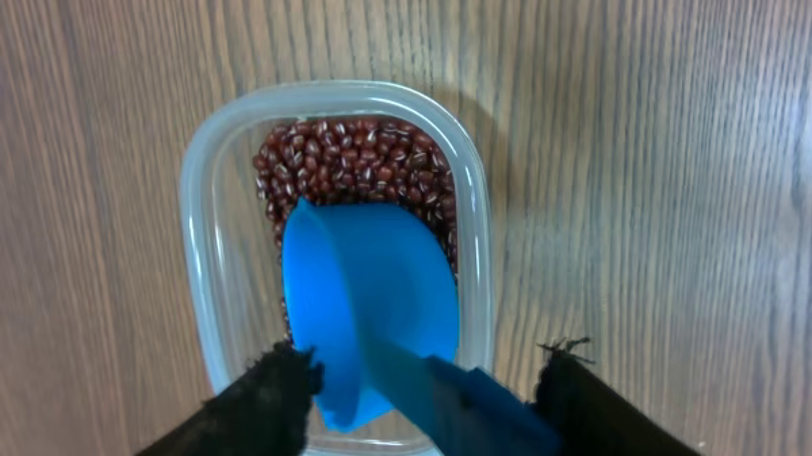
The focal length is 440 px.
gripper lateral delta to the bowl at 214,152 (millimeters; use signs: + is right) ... -82
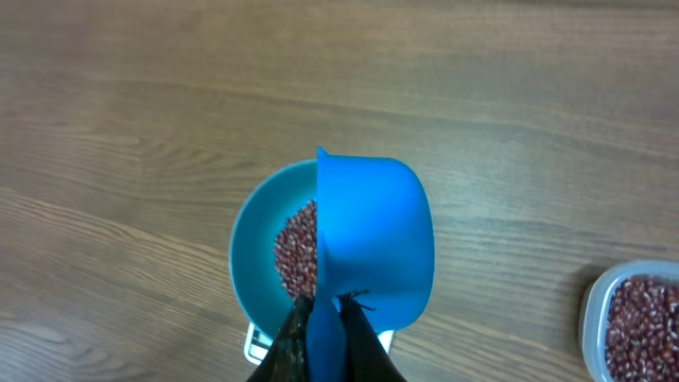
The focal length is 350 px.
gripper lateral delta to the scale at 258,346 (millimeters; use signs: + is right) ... -88
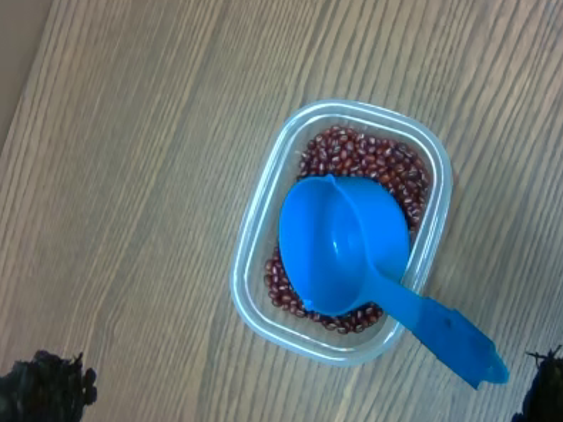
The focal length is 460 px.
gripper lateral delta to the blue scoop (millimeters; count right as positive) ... +22
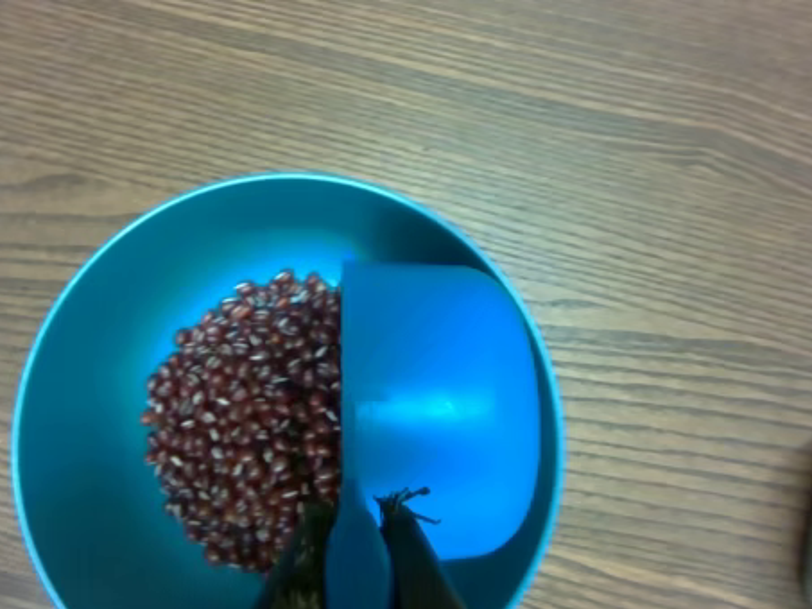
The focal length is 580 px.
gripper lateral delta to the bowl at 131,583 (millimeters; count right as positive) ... -83
